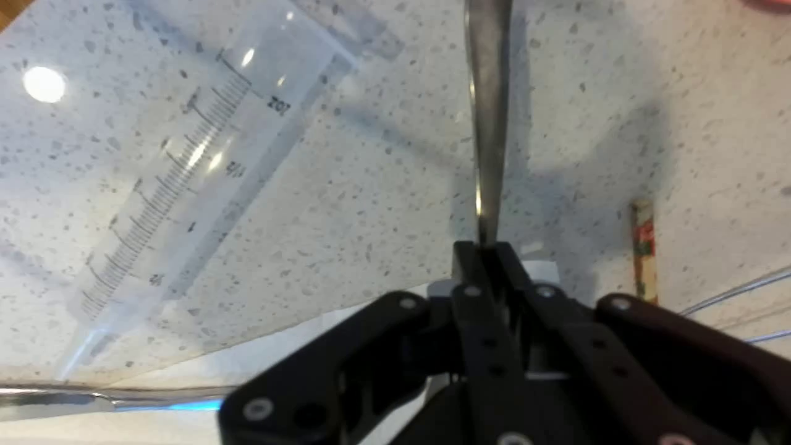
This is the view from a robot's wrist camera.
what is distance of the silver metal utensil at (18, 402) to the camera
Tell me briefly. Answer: About 19.9 cm from the camera.
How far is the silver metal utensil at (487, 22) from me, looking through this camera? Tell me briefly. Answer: About 14.3 cm.
